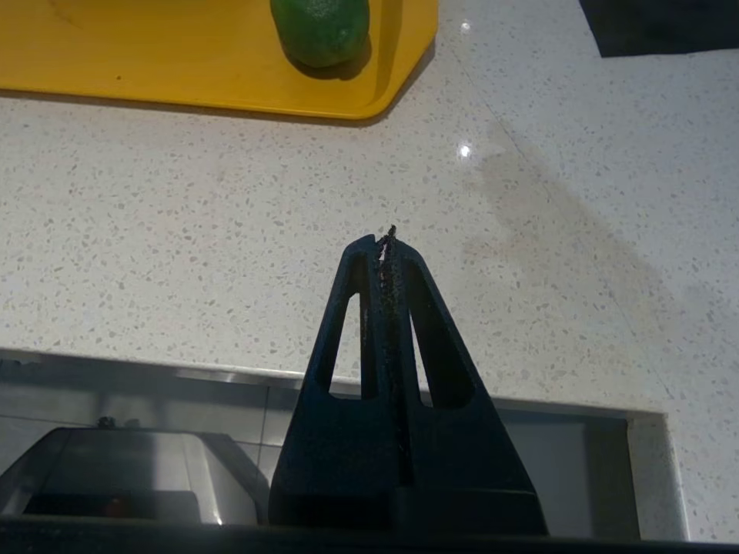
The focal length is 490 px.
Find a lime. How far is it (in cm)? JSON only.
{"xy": [321, 27], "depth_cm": 29.8}
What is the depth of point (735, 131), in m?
0.349
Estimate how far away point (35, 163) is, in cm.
32.1
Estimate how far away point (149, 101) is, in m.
0.329
